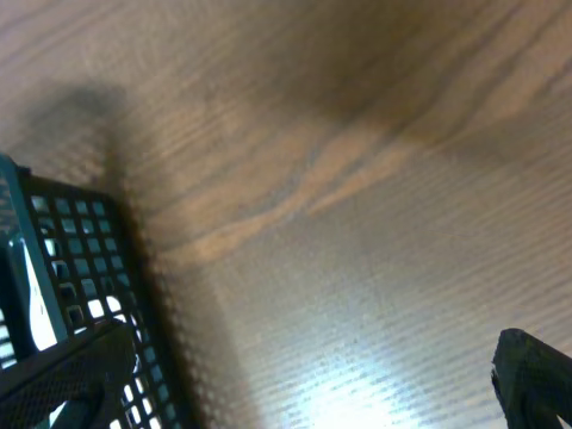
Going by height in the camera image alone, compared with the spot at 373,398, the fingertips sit higher.
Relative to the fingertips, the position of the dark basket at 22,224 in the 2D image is higher.
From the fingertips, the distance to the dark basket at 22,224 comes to 0.166 metres.
